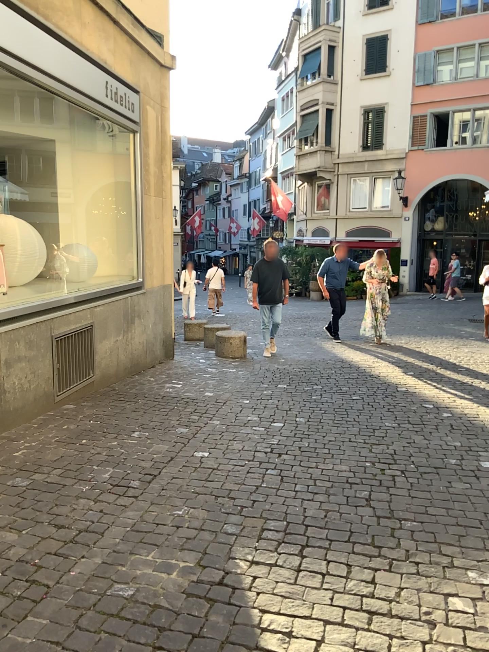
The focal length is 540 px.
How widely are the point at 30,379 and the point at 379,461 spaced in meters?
2.74

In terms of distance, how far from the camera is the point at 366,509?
297 centimetres

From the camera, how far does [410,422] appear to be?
15.3 ft

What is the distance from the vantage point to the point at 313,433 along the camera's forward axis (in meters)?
4.33

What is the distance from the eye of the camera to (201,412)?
15.7ft

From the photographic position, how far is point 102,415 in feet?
14.9

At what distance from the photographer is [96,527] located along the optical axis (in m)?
2.67

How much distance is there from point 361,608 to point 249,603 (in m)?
0.43

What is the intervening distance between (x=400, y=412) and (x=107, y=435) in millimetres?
2611

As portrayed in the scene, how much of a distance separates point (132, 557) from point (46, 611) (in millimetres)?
456

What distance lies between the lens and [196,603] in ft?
6.91

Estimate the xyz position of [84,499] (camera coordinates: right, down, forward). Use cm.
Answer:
(-88, 99, 297)

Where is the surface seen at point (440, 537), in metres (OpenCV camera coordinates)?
(0.97, 1.08, 2.67)

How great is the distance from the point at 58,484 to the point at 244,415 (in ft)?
6.43

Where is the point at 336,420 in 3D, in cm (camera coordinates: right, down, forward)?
(80, 88, 469)

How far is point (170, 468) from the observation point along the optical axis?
11.4 ft

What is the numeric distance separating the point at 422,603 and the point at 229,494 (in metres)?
1.27

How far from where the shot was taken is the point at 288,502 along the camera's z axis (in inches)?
120
